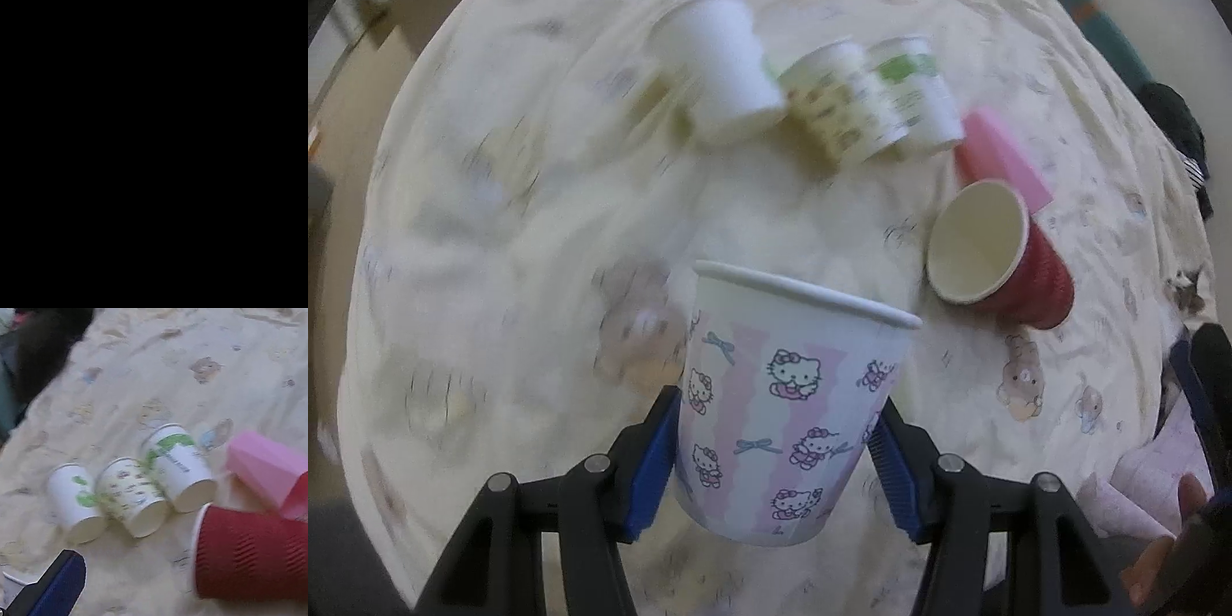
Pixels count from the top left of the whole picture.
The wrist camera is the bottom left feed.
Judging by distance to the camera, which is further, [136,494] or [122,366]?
[122,366]

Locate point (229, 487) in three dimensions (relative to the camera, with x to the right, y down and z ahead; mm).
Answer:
(84, 28, 321)

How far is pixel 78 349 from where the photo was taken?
0.771m

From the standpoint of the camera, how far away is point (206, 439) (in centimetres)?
38.3

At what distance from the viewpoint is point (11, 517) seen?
1.406ft

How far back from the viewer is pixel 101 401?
56.8cm

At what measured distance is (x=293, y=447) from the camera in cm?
31.3

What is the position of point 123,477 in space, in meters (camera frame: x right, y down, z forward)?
(-0.034, 0.017, 0.325)

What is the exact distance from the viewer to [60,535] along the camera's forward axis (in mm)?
395

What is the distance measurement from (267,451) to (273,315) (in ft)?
1.534

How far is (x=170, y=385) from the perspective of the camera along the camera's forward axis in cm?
51.0

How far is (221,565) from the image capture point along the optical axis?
20.6 centimetres

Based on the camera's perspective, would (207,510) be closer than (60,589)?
No

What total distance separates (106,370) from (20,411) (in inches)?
10.06

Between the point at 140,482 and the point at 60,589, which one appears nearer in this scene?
the point at 60,589

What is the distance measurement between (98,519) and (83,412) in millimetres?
276

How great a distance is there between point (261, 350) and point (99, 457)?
33.1 centimetres
